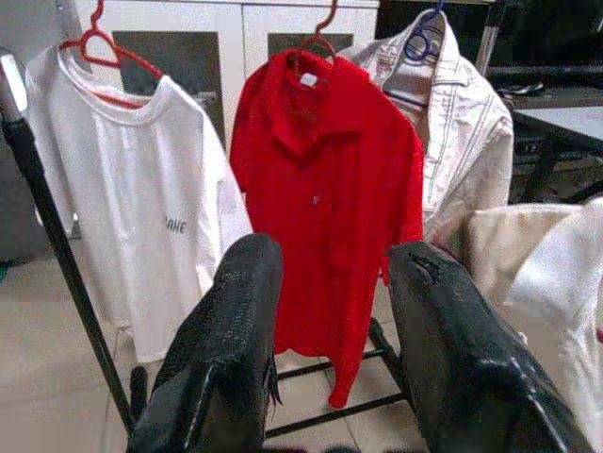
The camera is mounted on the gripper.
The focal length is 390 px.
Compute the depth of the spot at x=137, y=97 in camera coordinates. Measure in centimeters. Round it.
48 cm

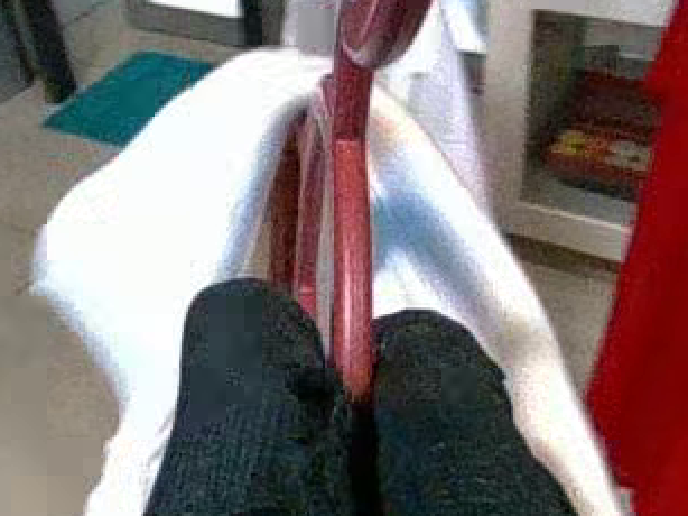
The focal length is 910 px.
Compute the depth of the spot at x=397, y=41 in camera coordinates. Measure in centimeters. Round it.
8 cm

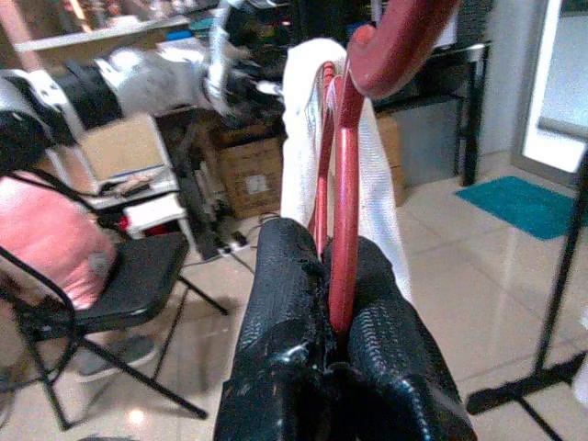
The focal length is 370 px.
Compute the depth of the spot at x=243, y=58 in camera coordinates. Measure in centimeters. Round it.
39 cm

